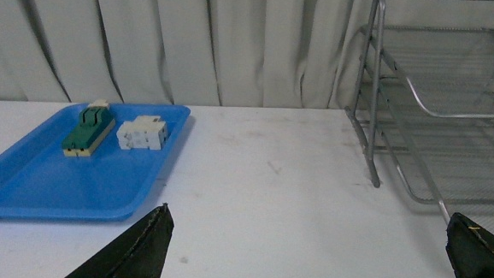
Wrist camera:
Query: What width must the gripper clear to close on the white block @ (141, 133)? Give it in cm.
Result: 8.9 cm
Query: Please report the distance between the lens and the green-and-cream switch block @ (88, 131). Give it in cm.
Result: 61.9 cm
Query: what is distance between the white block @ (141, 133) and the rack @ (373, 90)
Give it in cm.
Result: 40.8 cm
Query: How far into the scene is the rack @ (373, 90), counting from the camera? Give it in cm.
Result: 54.5 cm
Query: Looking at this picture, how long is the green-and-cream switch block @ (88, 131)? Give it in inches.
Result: 4.7 in
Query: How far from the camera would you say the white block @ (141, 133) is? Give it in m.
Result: 0.609 m
